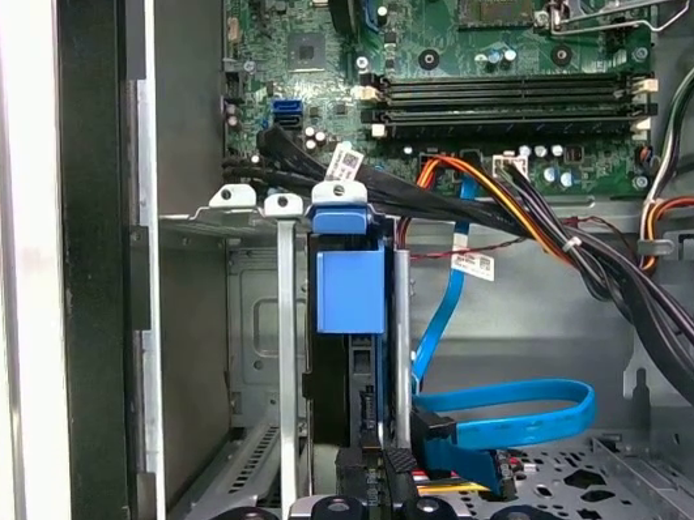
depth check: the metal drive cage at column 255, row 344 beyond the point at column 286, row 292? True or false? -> true
